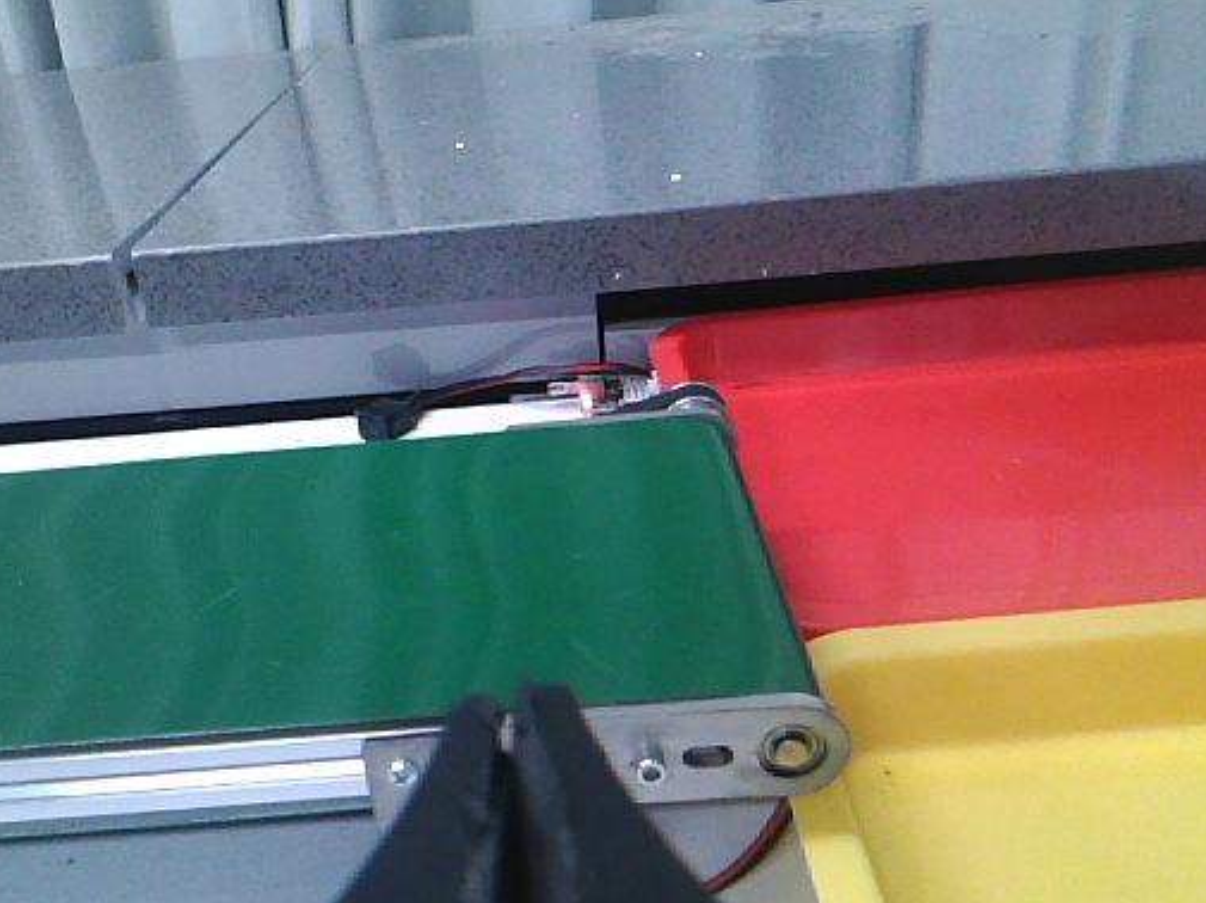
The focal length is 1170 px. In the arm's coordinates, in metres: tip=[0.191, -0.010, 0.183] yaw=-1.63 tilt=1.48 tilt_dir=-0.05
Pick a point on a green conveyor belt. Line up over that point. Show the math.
Green conveyor belt: at (335, 586)
Where the gripper would land: below the picture
Gap right in the picture ~ -0.062 m
Gap up in the picture ~ 0.200 m
Picture right, in the arm's axes = (cos(yaw), sin(yaw)) = (cos(-1.63), sin(-1.63)) = (-0.059, -0.998)
Picture up, in the arm's axes = (-sin(yaw), cos(yaw)) = (0.998, -0.059)
Move = gap right * picture right + gap up * picture up = -0.062 * (-0.059, -0.998) + 0.200 * (0.998, -0.059) = (0.203, 0.050) m
Goal = tip + move = (0.191, -0.010) + (0.203, 0.050) = (0.394, 0.040) m
Length of the move = sqrt(0.203**2 + 0.050**2) = 0.209 m
Lined up already (within 0.02 m)? 0.209 >= 0.02, so no
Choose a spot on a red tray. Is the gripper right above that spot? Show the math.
Red tray: at (1025, 447)
Where the gripper would land: below the picture
Gap right in the picture ~ 0.204 m
Gap up in the picture ~ 0.368 m
Picture right, in the arm's axes = (cos(yaw), sin(yaw)) = (cos(-1.63), sin(-1.63)) = (-0.059, -0.998)
Picture up, in the arm's axes = (-sin(yaw), cos(yaw)) = (0.998, -0.059)
Move = gap right * picture right + gap up * picture up = 0.204 * (-0.059, -0.998) + 0.368 * (0.998, -0.059) = (0.355, -0.225) m
Goal = tip + move = (0.191, -0.010) + (0.355, -0.225) = (0.546, -0.235) m
Length of the move = sqrt(0.355**2 + (-0.225)**2) = 0.420 m
Lined up (within 0.02 m)? 0.420 >= 0.02, so no
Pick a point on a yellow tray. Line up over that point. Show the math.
Yellow tray: at (1042, 837)
Where the gripper would land: below the picture
Gap right in the picture ~ 0.126 m
Gap up in the picture ~ 0.154 m
Picture right, in the arm's axes = (cos(yaw), sin(yaw)) = (cos(-1.63), sin(-1.63)) = (-0.059, -0.998)
Picture up, in the arm's axes = (-sin(yaw), cos(yaw)) = (0.998, -0.059)
Move = gap right * picture right + gap up * picture up = 0.126 * (-0.059, -0.998) + 0.154 * (0.998, -0.059) = (0.146, -0.135) m
Goal = tip + move = (0.191, -0.010) + (0.146, -0.135) = (0.337, -0.145) m
Length of the move = sqrt(0.146**2 + (-0.135)**2) = 0.199 m
Lined up already (within 0.02 m)? 0.199 >= 0.02, so no
